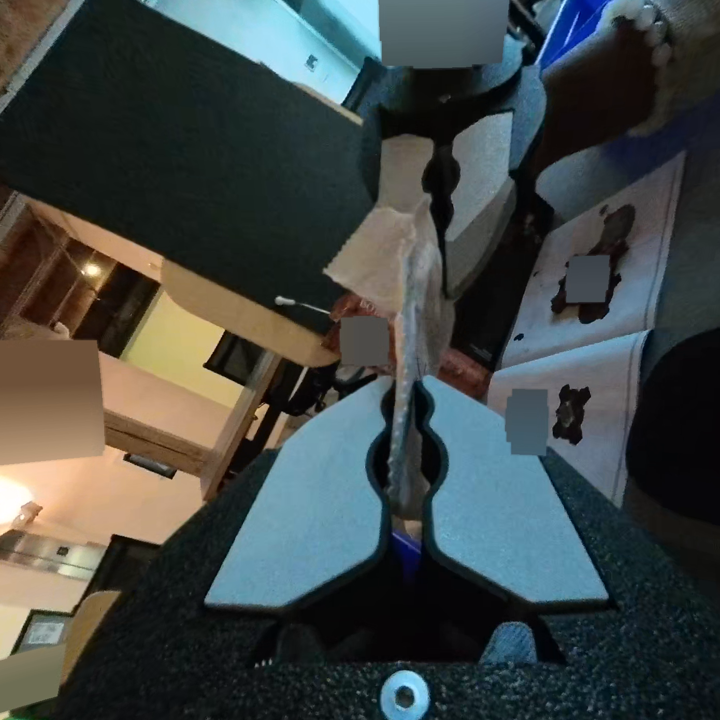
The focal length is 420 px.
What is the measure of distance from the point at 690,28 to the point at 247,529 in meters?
0.340

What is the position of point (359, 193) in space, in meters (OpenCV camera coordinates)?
(0.005, -0.213, 0.584)

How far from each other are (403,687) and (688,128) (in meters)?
0.535

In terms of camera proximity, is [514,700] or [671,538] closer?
[514,700]

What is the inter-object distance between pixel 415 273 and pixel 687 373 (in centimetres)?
22.7

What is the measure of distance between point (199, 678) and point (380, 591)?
0.099ft

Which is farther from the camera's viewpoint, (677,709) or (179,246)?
(179,246)

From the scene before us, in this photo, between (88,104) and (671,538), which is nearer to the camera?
(671,538)

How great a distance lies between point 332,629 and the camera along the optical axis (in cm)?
6.6

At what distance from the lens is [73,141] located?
55.9 centimetres

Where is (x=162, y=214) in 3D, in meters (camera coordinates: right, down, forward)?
(-0.226, -0.165, 0.547)

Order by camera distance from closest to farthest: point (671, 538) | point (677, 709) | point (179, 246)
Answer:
point (677, 709) < point (671, 538) < point (179, 246)

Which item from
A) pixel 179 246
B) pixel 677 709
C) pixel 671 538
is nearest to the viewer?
pixel 677 709

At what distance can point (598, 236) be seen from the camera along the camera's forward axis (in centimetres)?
43.5

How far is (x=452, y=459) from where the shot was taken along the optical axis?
0.088m

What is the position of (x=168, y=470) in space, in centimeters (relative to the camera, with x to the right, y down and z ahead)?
(-121.5, 73.7, 279.2)

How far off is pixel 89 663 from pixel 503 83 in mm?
242

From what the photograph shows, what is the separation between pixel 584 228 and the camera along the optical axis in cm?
46.7

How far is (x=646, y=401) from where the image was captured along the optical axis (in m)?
0.269

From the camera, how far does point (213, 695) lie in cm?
4.8

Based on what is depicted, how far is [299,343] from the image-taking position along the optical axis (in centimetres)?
53.3

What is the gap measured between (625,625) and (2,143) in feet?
2.352

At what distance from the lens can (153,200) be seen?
0.549 meters
